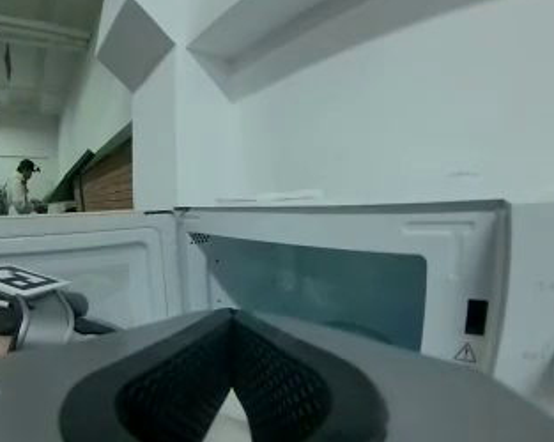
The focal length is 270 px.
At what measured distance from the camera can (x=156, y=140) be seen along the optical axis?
762 mm

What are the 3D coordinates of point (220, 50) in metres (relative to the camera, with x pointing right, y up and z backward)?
(-0.167, 0.529, -0.712)

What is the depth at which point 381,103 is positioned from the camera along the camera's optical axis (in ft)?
1.615

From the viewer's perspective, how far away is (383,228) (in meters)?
0.178

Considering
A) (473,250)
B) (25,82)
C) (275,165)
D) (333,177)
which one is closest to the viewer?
(473,250)

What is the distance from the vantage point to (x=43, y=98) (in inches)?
132.93

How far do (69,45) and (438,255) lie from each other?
3.664 meters

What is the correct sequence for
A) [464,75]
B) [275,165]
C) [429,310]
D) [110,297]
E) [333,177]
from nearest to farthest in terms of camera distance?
[429,310]
[110,297]
[464,75]
[333,177]
[275,165]

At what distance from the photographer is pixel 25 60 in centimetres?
238.3

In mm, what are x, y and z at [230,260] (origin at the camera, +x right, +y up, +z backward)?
(-74, -65, -430)

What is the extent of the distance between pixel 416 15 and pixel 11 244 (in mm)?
735

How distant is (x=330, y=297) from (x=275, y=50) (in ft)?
2.096

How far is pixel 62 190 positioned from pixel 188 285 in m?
0.967

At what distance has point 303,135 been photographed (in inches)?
24.75

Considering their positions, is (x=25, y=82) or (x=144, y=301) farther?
(x=25, y=82)

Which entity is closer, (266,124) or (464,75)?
(464,75)

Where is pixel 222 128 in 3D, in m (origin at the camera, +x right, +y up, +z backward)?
(-0.165, 0.283, -0.768)

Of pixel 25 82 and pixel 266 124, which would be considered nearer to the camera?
pixel 266 124

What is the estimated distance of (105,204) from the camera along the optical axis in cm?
211.0

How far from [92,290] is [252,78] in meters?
0.694

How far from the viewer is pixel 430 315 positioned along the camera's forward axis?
163 millimetres

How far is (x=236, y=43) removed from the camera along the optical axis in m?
0.681

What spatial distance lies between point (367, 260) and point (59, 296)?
43.6 centimetres
